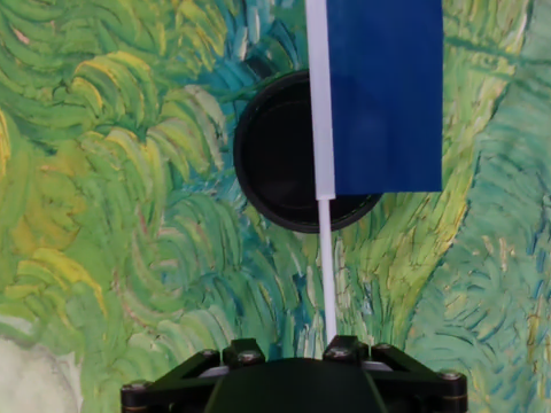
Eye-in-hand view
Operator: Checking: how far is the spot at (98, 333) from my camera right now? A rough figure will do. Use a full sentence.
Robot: The spot at (98, 333) lies at roughly 37 cm from the camera.
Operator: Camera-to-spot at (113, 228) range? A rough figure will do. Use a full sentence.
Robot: The depth of the spot at (113, 228) is 37 cm.
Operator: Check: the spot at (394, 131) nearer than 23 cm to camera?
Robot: nope
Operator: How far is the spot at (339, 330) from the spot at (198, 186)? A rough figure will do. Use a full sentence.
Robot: The distance from the spot at (339, 330) to the spot at (198, 186) is 15 cm.
